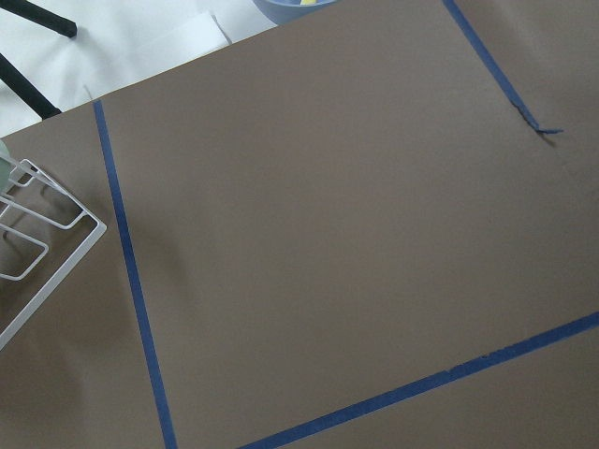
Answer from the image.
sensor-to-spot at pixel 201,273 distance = 405 millimetres
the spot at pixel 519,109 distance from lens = 408 millimetres
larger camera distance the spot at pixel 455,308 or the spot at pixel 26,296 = the spot at pixel 26,296
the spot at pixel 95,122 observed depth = 479 millimetres
